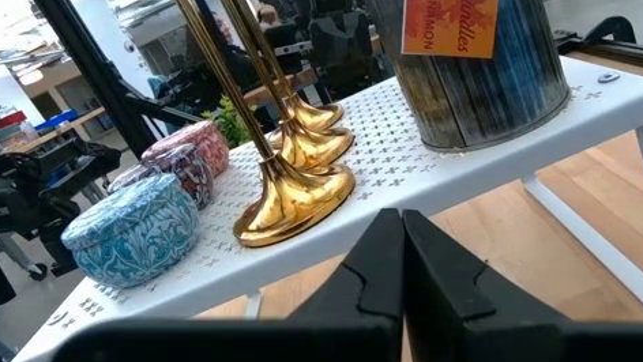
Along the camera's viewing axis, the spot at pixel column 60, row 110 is 5143mm out.
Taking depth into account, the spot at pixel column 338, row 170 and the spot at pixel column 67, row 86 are 5760mm apart.
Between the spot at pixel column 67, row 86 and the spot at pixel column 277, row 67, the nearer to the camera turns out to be the spot at pixel column 277, row 67.
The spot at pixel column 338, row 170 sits 231mm from the camera.
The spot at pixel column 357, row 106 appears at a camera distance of 359mm.
